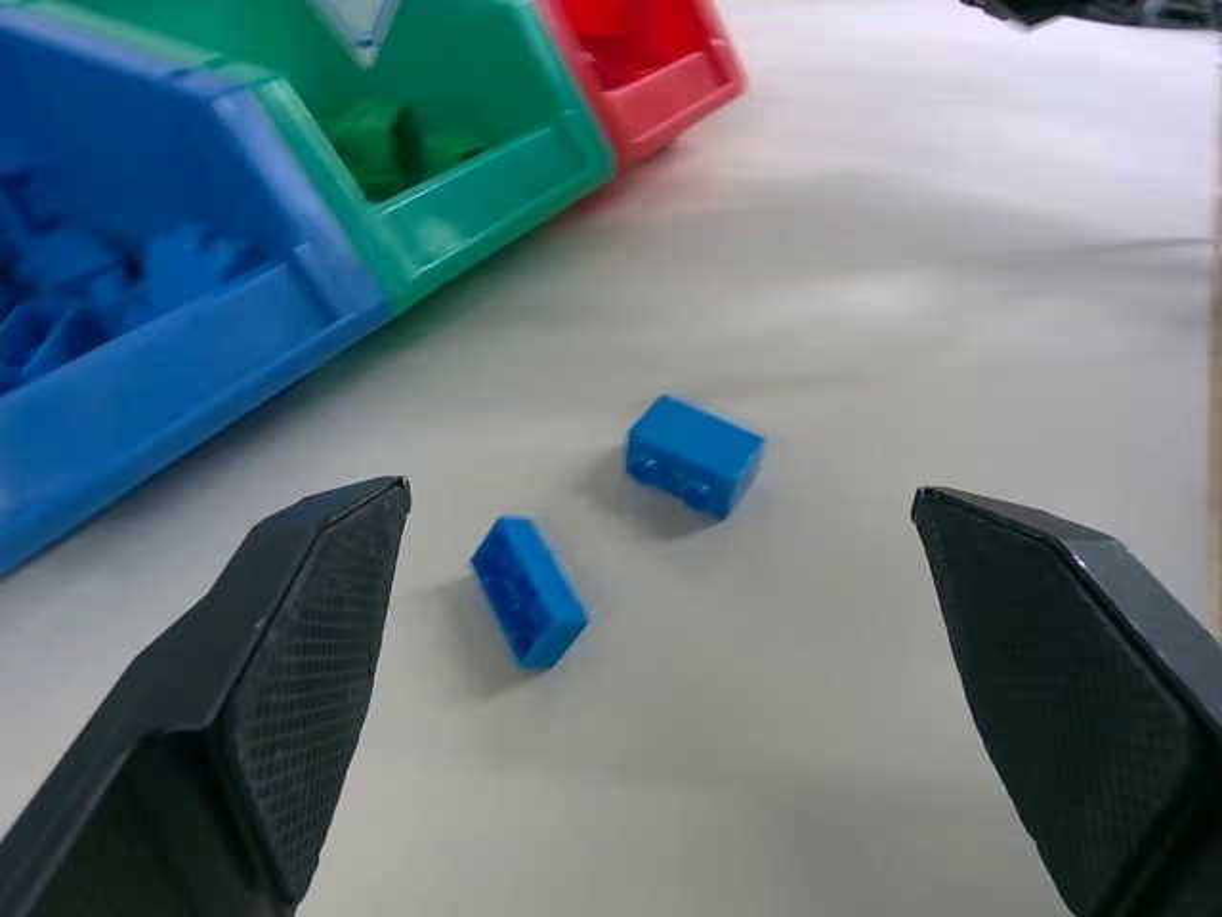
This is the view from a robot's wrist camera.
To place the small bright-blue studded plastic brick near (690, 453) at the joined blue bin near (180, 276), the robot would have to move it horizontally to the left in the image.
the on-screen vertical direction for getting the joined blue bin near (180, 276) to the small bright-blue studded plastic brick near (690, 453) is down
